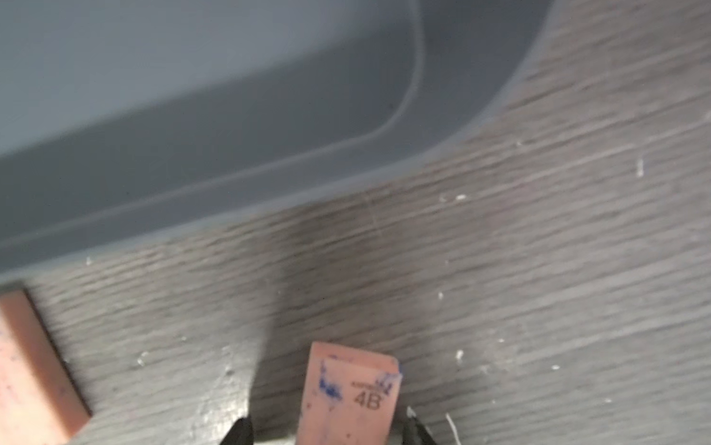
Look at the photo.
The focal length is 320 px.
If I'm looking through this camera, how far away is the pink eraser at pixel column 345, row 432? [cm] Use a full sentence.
Measured from the camera, the pink eraser at pixel column 345, row 432 is 8.0 cm away.
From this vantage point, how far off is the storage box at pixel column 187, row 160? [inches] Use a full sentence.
Along the camera's viewing axis, the storage box at pixel column 187, row 160 is 3.3 in out.
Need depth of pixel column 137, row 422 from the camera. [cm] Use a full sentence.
The estimated depth of pixel column 137, row 422 from the camera is 9.3 cm.
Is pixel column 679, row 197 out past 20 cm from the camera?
Nope.
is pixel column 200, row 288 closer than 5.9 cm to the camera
Nope.
